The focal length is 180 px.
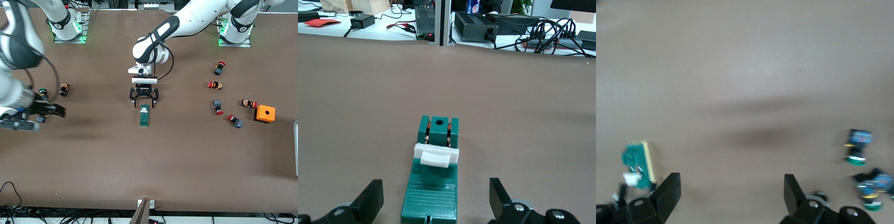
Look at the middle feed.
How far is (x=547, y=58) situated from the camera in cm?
51.5

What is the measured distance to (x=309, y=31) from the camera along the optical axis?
585 millimetres

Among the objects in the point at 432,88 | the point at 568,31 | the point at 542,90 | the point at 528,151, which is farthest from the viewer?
the point at 568,31

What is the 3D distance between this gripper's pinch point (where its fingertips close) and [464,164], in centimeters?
4.8

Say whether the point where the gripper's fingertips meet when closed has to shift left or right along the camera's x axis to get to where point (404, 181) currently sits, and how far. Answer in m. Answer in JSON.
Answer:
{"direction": "left", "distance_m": 0.034}

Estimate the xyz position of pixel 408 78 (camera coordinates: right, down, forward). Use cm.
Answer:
(-8.0, -7.1, 36.0)

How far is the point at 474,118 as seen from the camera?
27.1 cm

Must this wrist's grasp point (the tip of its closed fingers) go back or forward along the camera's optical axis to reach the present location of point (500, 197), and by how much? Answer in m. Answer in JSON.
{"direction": "back", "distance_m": 0.047}

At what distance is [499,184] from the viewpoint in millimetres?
134

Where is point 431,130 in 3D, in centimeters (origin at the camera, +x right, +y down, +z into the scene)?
(-1.7, 1.6, 17.7)

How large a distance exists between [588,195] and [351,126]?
28.7cm

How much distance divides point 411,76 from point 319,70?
0.611 ft

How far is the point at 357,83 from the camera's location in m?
0.330

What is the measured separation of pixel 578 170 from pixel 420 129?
18.8 cm

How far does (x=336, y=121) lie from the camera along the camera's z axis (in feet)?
0.807

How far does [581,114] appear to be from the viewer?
11.76 inches

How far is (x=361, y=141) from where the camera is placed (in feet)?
0.718

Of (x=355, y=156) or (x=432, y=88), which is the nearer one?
(x=355, y=156)

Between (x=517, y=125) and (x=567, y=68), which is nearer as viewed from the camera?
(x=517, y=125)

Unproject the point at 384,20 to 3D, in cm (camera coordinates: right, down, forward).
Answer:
(-27.6, -40.5, 77.6)

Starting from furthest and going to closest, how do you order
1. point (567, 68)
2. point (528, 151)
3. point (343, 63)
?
1. point (567, 68)
2. point (343, 63)
3. point (528, 151)

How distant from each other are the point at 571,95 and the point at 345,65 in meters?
0.470

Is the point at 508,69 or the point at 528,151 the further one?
the point at 508,69

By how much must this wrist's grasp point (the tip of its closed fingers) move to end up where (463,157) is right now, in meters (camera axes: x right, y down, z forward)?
(0.027, -0.012, 0.046)

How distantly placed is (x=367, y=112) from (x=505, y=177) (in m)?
0.206

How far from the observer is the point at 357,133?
23.1 cm

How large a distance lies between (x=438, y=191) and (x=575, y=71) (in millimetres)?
479
